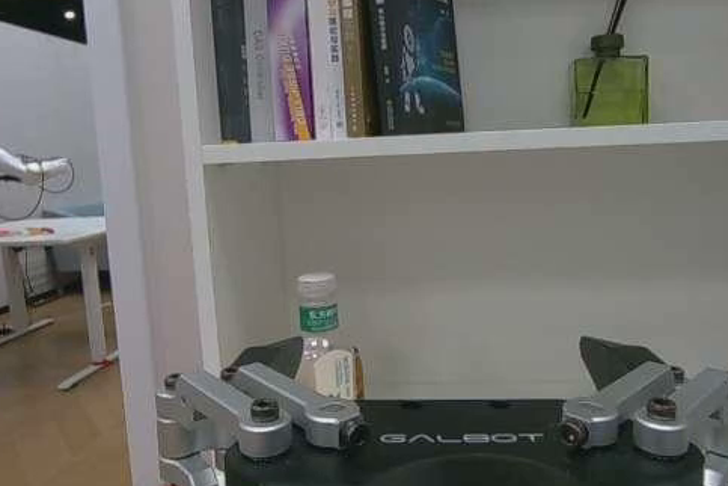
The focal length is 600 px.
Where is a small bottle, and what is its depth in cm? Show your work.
Location: (609, 94)
Edge pixels: (573, 79), (647, 79)
Apparent size = 647 − 573 = 74 px
Real size ≈ 9.1 cm
Depth = focal length × real size / apparent size = 600 × 9.1 / 74 = 73.8 cm
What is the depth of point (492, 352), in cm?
83.4
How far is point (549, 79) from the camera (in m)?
0.784
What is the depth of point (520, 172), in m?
0.803
